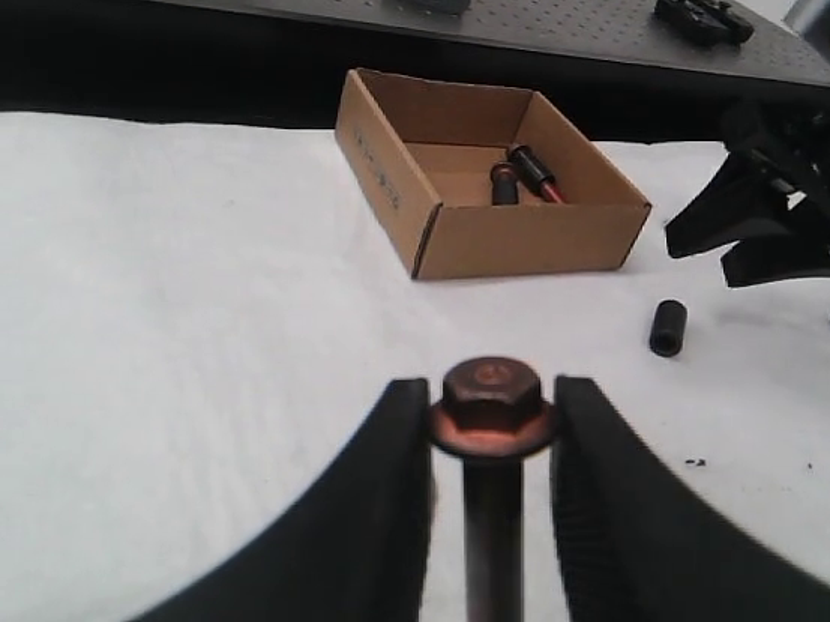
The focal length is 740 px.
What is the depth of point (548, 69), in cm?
62.9
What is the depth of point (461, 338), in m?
0.37
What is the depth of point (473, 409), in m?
0.11
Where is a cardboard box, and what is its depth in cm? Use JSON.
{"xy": [422, 141], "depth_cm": 53.2}
